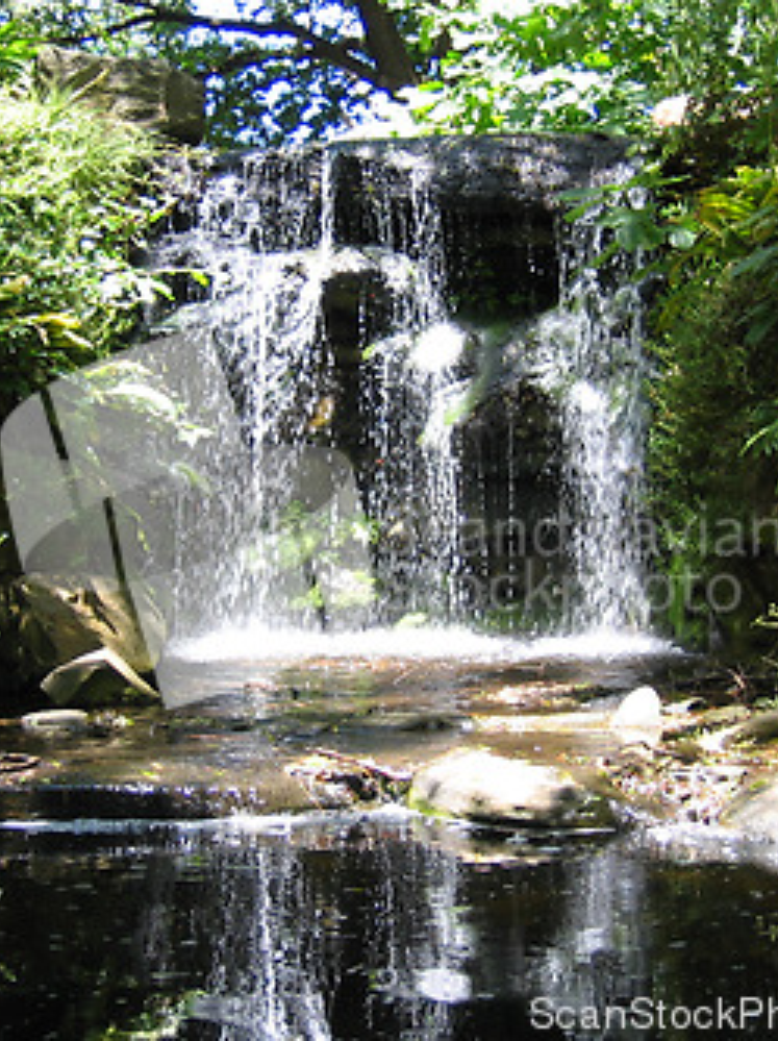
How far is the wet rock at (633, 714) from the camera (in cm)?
557.0
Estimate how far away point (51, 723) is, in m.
5.934
